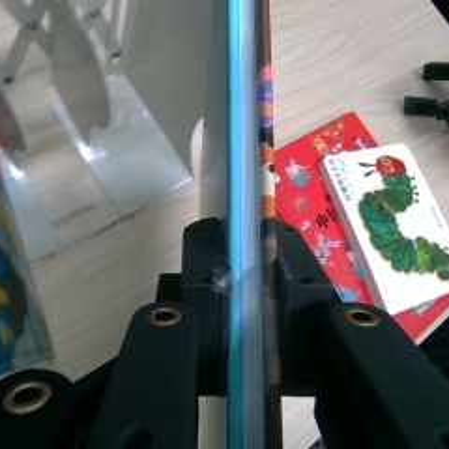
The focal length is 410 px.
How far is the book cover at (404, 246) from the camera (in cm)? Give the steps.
Actual size ≈ 17.4 cm
Opposite edges: (366, 152), (426, 300)
Size in the image = sqrt((426 - 366)^2 + (300 - 152)^2) = 160 px
Depth = focal length * actual size / size in the image = 410 * 17.4 / 160 = 44.6 cm
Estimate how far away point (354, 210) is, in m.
0.433
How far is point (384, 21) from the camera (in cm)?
59.3
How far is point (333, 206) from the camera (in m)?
0.443
